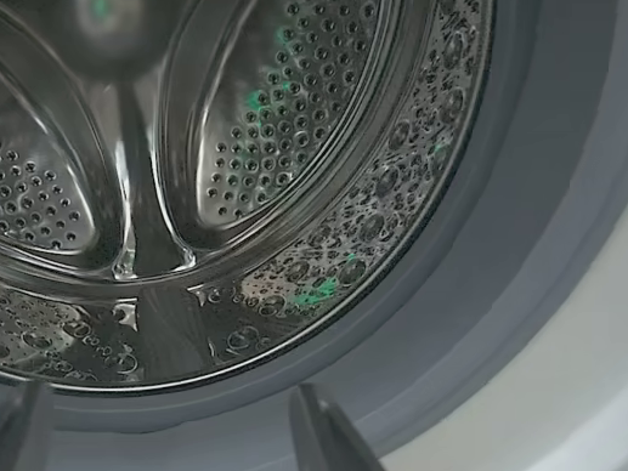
The distance from the camera to the surface at (521, 365) comes out to 25.3 cm.
The distance from the camera to the surface at (582, 220) comes out to 22.6 cm.
The distance from the camera to the surface at (623, 429) comes out to 27.1 cm.
